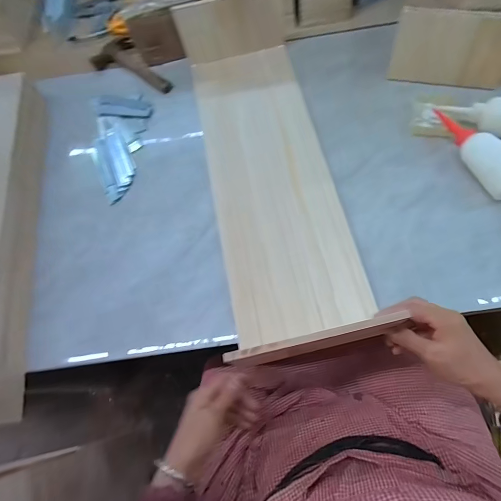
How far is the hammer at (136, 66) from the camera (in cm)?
63.9
